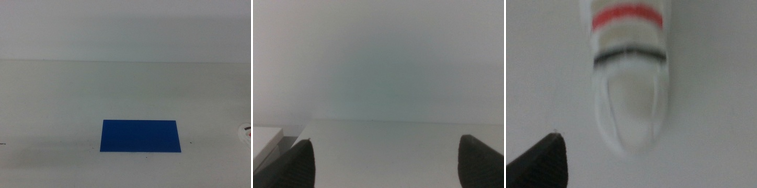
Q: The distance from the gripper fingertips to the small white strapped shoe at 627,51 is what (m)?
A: The gap is 0.075 metres.
